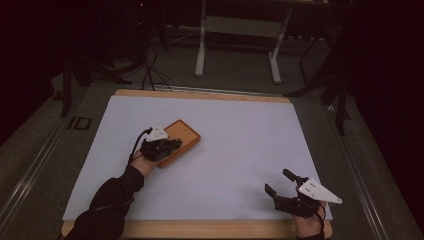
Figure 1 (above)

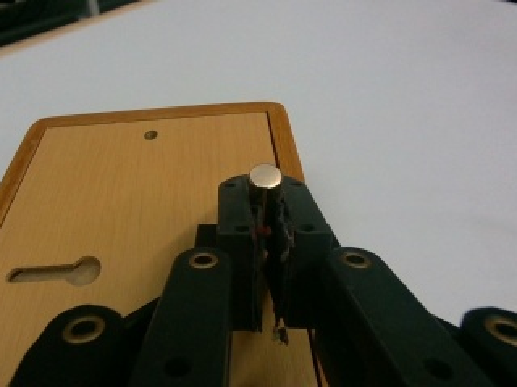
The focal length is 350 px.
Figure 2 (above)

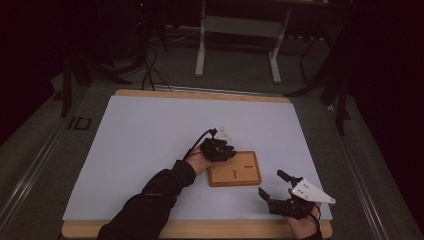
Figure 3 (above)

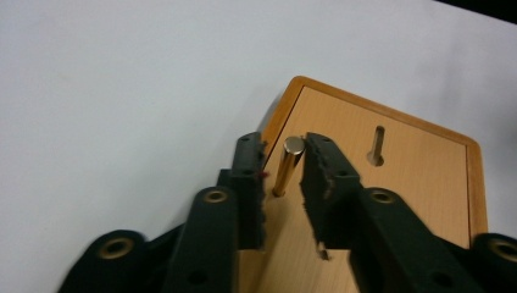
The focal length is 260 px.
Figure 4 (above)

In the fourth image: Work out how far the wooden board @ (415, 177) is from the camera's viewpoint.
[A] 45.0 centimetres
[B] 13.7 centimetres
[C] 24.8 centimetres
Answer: B
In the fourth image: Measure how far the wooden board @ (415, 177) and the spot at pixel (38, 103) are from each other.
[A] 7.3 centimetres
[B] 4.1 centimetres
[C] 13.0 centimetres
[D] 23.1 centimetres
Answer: D
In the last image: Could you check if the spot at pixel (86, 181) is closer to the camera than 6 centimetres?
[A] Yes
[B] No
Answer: B
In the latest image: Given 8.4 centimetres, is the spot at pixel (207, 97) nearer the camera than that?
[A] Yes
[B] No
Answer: B
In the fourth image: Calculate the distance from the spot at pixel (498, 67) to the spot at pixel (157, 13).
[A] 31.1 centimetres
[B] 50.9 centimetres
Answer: A
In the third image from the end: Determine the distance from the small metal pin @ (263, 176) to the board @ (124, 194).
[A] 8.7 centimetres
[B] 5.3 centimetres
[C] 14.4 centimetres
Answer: B
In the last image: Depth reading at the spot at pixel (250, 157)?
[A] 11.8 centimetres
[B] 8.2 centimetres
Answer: B
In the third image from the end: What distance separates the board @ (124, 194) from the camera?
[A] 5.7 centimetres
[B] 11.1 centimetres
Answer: B
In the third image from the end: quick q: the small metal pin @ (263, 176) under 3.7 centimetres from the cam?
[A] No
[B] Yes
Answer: A
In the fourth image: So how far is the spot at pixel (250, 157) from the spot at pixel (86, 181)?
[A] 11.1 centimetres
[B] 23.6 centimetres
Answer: A
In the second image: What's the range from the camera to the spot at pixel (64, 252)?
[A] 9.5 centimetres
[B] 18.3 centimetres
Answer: A
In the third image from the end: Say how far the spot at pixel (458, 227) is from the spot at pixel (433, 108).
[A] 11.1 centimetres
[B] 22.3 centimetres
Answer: A
